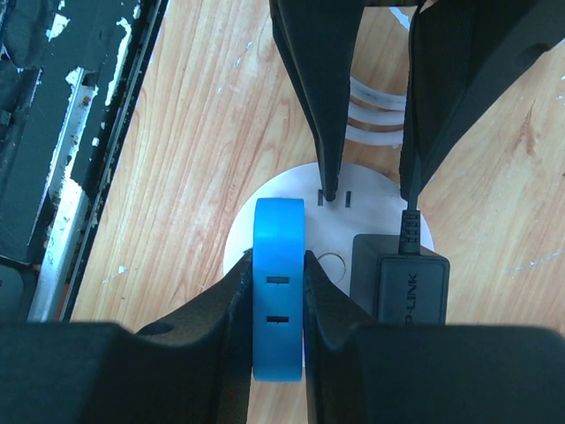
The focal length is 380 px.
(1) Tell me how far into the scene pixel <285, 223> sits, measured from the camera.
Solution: 123 mm
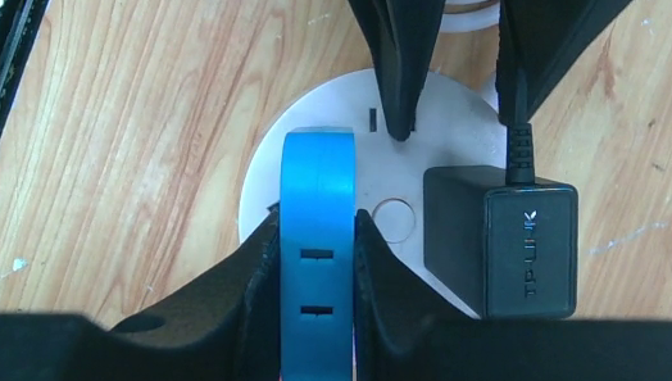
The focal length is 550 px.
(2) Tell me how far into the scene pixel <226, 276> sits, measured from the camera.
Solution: 99 mm
